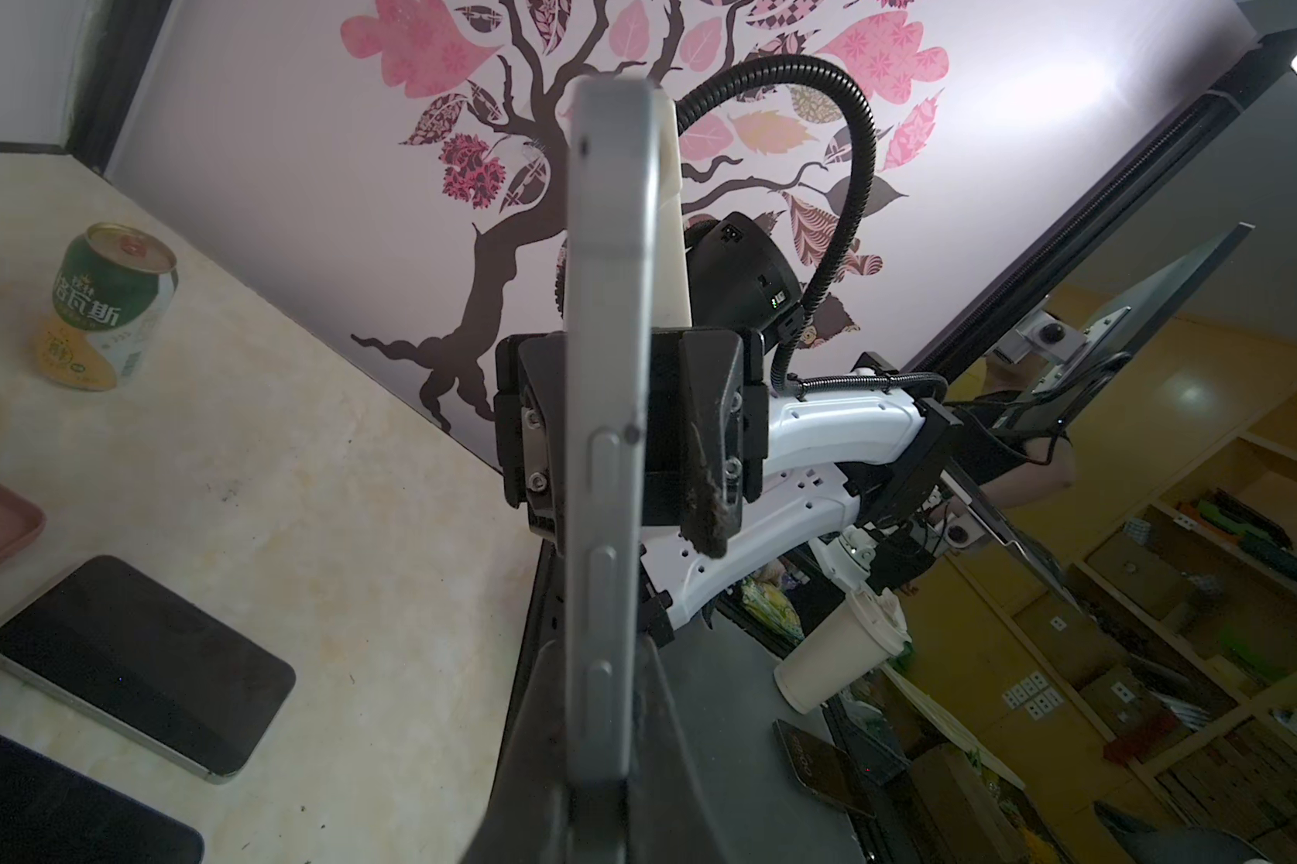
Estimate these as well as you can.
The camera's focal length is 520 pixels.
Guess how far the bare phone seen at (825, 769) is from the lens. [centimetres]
69.3
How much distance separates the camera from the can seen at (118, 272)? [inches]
14.8
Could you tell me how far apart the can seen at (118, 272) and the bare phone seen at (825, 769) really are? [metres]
0.919
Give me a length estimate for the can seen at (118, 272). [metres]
0.123
